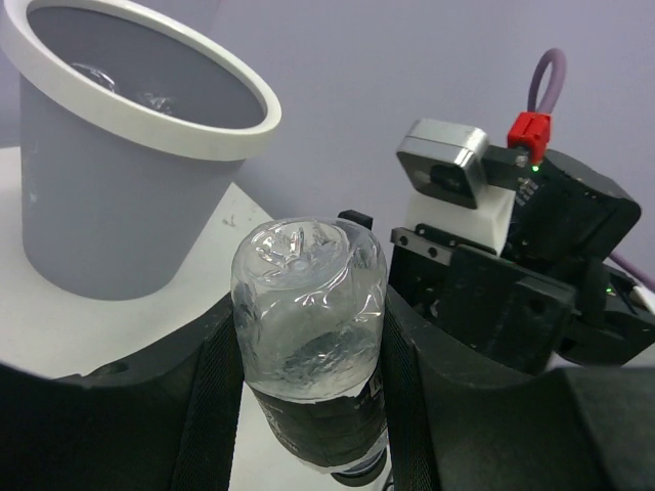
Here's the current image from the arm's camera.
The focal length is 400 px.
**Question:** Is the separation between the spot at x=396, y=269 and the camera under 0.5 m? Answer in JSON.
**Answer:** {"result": true}

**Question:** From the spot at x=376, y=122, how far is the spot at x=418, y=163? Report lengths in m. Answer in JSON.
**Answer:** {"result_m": 0.524}

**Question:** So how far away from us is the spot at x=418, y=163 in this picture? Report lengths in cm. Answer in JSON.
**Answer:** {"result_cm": 20.3}

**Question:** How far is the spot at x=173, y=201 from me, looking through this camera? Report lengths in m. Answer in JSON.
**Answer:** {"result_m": 0.395}

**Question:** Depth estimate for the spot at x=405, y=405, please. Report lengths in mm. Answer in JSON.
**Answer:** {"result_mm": 95}

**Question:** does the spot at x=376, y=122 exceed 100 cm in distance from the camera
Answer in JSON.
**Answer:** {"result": false}

